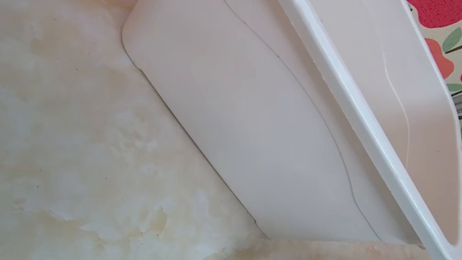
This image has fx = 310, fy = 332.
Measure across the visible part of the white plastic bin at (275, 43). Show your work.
Actual size ~ 27.7 cm
Edges: (191, 136), (415, 23)
Apparent size = sqrt((415 - 191)**2 + (136 - 23)**2) = 251 px
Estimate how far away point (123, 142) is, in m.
0.269
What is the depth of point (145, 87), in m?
0.298
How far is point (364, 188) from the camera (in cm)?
22.9
